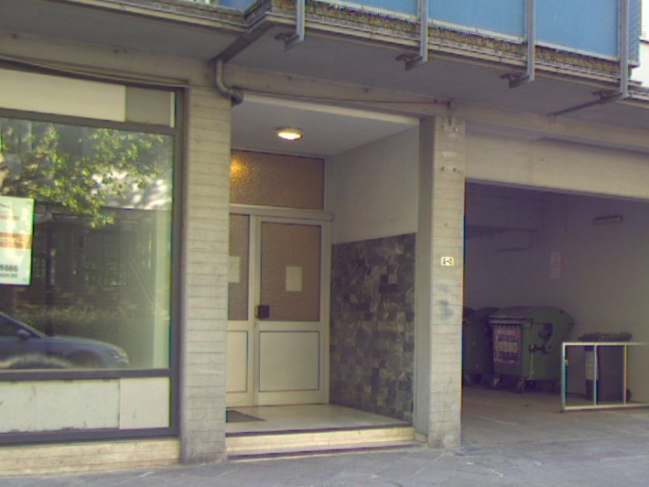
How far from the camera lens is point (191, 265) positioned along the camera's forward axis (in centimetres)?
836

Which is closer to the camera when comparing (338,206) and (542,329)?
(338,206)

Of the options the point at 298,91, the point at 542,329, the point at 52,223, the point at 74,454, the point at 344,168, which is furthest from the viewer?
the point at 52,223

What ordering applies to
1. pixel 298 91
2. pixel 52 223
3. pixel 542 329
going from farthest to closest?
pixel 52 223 > pixel 542 329 > pixel 298 91

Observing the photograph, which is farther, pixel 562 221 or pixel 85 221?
pixel 562 221

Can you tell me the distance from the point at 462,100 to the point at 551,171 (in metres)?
1.81

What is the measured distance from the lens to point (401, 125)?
9.91 m

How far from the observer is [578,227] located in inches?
602

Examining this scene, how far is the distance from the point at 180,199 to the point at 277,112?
5.98ft

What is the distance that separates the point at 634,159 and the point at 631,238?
10.1 feet

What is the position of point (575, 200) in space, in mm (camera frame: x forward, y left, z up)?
(15449, -4388, 723)

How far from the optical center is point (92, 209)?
12124 mm

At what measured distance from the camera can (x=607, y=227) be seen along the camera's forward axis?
14625mm

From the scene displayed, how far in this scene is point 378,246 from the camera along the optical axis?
1030 centimetres

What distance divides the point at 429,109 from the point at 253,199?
2780 millimetres

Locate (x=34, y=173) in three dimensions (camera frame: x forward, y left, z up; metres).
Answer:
(11.95, 3.61, 0.83)

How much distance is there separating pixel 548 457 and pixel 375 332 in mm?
2577

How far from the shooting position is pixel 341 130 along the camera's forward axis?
10.6 metres

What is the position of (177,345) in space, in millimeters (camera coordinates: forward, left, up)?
(8326, 1316, -893)

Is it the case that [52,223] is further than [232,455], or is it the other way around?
[52,223]

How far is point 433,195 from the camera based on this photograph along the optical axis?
9.42 m

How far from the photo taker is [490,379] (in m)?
15.7

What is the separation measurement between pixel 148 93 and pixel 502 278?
10468mm
